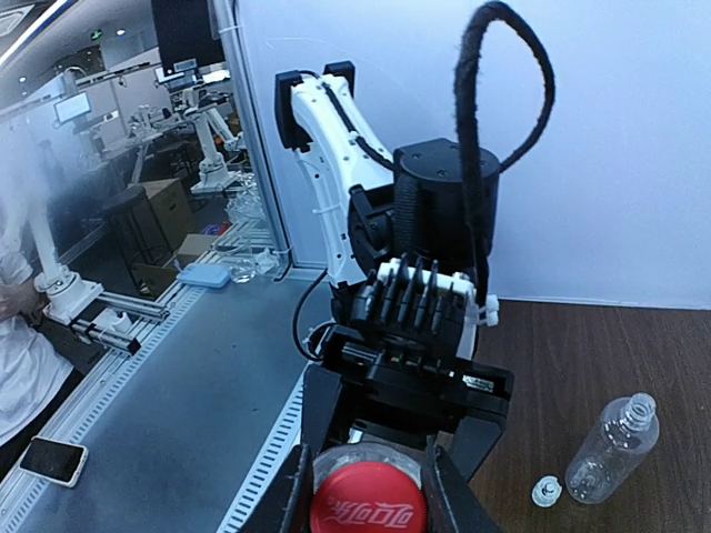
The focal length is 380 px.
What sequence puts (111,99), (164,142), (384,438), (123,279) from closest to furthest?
(384,438), (123,279), (111,99), (164,142)

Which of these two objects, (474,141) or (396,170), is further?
(396,170)

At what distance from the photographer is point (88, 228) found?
271.3 cm

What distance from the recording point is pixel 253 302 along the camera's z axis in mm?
753

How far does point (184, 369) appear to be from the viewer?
614mm

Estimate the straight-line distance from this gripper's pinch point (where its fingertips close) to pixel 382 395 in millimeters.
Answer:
80

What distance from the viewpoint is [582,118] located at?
1.604ft

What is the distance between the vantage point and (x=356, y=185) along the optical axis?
303 mm

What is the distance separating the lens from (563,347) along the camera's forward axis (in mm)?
541

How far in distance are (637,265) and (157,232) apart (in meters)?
2.654

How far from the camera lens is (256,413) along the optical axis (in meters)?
0.523

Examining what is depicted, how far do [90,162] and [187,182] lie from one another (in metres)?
0.922

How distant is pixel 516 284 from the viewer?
690mm

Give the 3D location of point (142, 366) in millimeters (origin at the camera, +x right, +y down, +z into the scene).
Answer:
(-421, 197, 626)

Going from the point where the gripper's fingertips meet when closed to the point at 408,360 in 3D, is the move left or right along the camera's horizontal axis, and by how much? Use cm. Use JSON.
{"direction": "right", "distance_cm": 2.1}

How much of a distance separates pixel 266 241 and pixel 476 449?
84.3 centimetres

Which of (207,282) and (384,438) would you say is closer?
(384,438)

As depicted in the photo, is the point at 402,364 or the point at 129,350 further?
the point at 129,350

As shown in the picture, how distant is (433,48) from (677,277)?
0.634 meters

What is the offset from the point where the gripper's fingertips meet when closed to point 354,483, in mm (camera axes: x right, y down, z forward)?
(-3, -2, -12)

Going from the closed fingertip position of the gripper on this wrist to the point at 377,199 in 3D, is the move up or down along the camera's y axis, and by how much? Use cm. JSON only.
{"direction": "up", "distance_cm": 10.7}

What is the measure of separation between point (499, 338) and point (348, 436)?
477 mm

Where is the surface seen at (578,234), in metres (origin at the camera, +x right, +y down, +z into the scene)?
(0.388, -0.053, 0.597)

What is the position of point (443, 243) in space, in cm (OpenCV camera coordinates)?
(4.5, -1.1, 20.3)

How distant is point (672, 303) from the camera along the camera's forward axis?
60.2cm

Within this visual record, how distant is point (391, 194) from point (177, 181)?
114.93 inches

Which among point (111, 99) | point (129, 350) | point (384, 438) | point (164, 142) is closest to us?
point (384, 438)
